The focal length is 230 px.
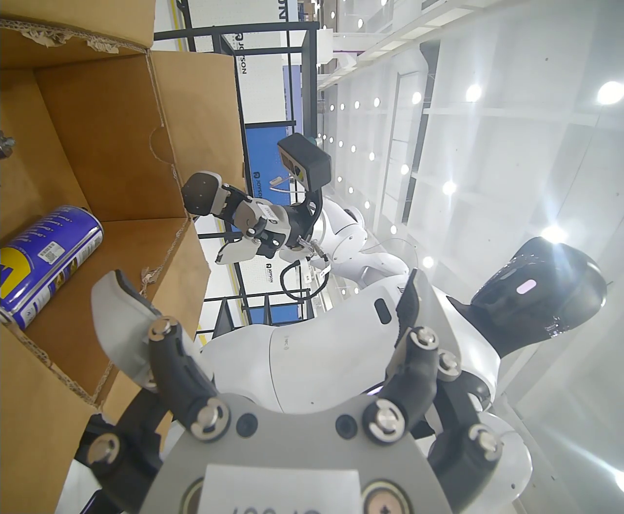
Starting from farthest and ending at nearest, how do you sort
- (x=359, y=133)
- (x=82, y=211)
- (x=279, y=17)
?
(x=359, y=133) → (x=279, y=17) → (x=82, y=211)

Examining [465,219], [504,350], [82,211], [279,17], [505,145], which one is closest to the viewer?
[82,211]

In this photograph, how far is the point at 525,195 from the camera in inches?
131.18

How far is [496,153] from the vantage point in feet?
11.802

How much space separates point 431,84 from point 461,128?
1195mm

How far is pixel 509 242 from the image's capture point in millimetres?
3659

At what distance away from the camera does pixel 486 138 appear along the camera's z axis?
3.680 metres

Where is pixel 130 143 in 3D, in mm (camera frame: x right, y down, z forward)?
(-240, -168, 321)

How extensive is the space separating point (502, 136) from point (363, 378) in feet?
15.902

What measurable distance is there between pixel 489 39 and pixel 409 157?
226.6 cm

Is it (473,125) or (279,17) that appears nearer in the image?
(279,17)

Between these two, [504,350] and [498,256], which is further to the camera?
[498,256]

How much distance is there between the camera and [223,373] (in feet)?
1.686

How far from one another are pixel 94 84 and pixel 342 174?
748.3 centimetres

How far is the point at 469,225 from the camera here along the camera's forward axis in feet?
13.897

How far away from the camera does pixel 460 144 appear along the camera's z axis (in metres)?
4.099

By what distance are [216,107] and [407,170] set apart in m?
5.884

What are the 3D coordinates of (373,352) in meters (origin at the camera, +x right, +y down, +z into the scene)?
(0.144, 0.174, 0.444)

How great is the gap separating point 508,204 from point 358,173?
12.709 feet

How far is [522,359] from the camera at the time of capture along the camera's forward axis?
3.184 m

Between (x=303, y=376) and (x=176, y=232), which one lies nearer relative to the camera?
(x=176, y=232)

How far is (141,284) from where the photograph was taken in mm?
276

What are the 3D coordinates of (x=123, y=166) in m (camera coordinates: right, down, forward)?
(-0.261, -0.143, 0.337)
